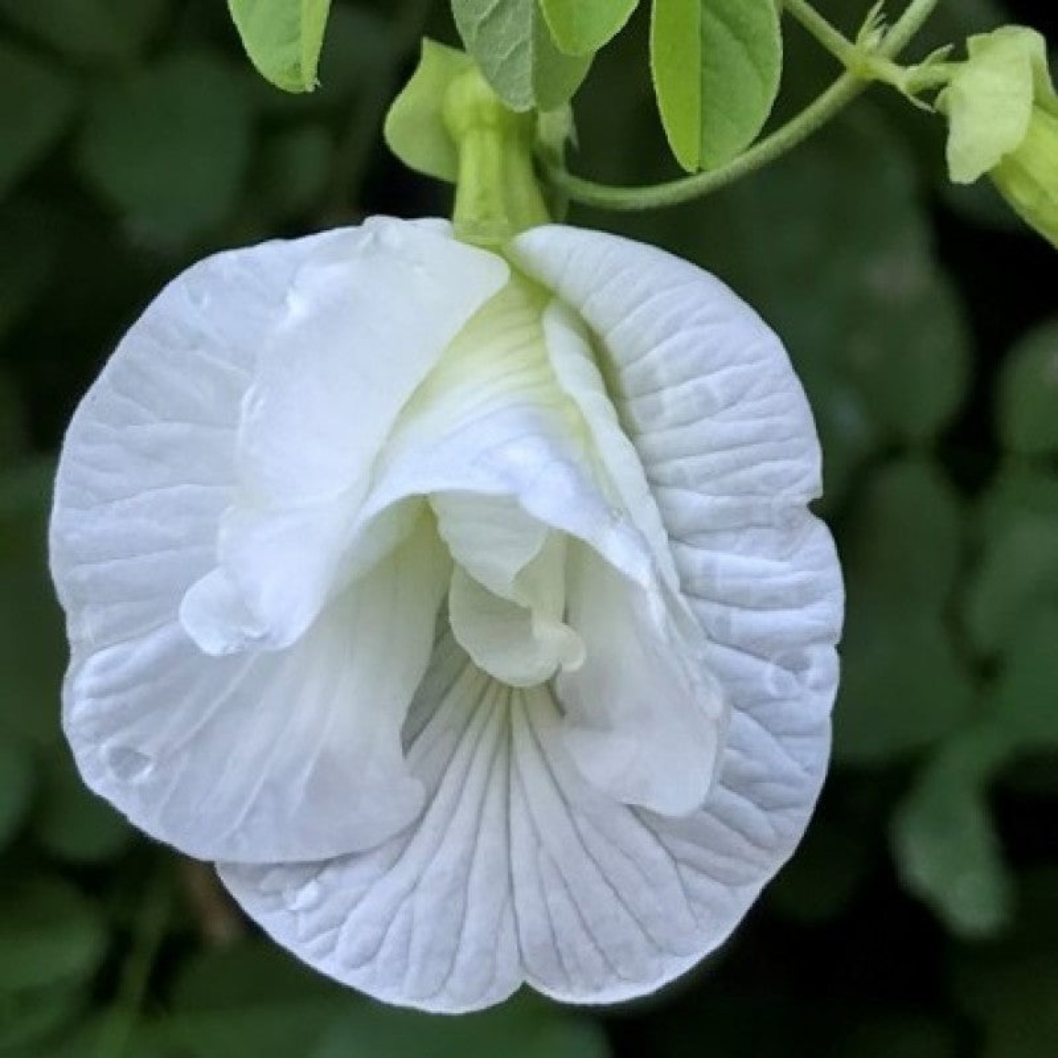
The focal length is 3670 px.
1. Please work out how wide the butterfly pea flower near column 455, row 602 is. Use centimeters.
4.7
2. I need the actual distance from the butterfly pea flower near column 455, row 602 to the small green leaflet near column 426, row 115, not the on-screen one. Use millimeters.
31
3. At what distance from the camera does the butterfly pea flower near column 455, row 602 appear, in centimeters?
21.2
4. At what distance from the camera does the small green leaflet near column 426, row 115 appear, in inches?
8.8
